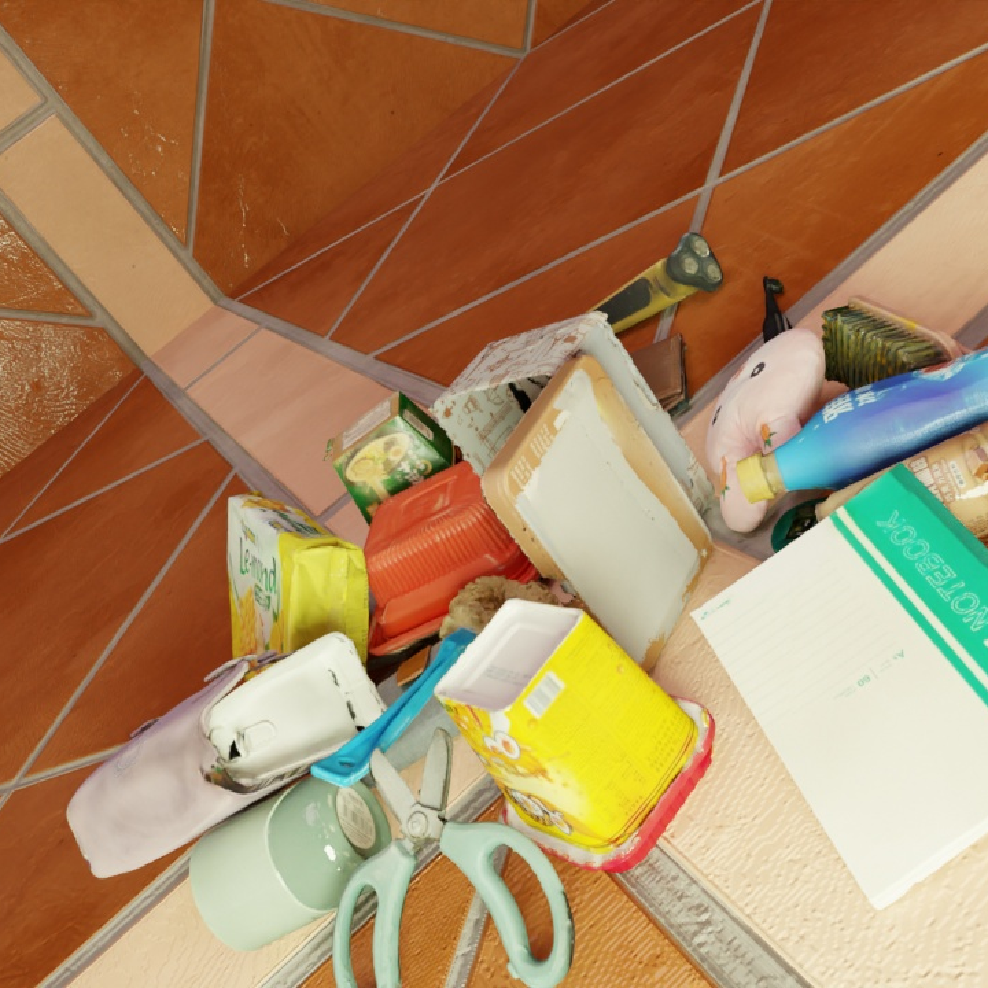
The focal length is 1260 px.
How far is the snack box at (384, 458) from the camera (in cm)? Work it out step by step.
Edge pixels: (347, 491), (441, 426)
Real size parallel to the image plane ≈ 10.8 cm
Size in the image = √((441 - 347)² + (491 - 426)²) = 114 px
Depth = focal length × real size / size in the image = 1260 × 10.8 / 114 = 119.4 cm
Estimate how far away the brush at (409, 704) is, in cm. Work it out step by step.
Edge pixels: (316, 777), (536, 582)
Real size parallel to the image plane ≈ 19.3 cm
Size in the image = √((536 - 316)² + (777 - 582)²) = 294 px
Depth = focal length × real size / size in the image = 1260 × 19.3 / 294 = 82.7 cm
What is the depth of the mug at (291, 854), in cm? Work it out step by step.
Edge pixels: (198, 911), (384, 810)
Real size parallel to the image plane ≈ 13.7 cm
Size in the image = √((384 - 198)² + (911 - 810)²) = 212 px
Depth = focal length × real size / size in the image = 1260 × 13.7 / 212 = 81.4 cm
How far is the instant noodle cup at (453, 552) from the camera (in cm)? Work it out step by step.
Edge pixels: (369, 652), (533, 565)
Real size parallel to the image plane ≈ 15.3 cm
Size in the image = √((533 - 369)² + (652 - 565)²) = 186 px
Depth = focal length × real size / size in the image = 1260 × 15.3 / 186 = 103.6 cm
